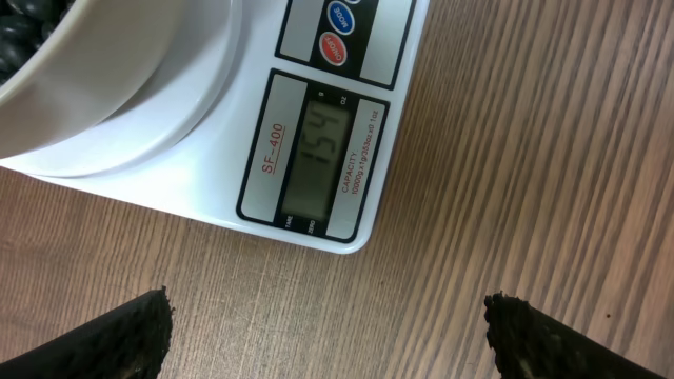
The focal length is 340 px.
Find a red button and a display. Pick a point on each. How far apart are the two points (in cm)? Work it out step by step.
Red button: pixel (333, 47), depth ~ 15.2 cm
Display: pixel (317, 161), depth ~ 15.4 cm
Gap in the image plane ~ 5.1 cm
Depth gap = 15.4 - 15.2 = 0.2 cm
Straight-line distance = sqrt(gap in the image plane**2 + depth gap**2) = sqrt(5.1**2 + 0.2**2) = 5.1 cm
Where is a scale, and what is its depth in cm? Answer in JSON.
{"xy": [244, 146], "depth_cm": 15.0}
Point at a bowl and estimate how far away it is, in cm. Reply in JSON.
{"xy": [97, 59], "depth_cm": 8.0}
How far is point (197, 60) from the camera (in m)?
0.137
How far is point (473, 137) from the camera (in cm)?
17.2
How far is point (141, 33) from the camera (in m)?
0.088
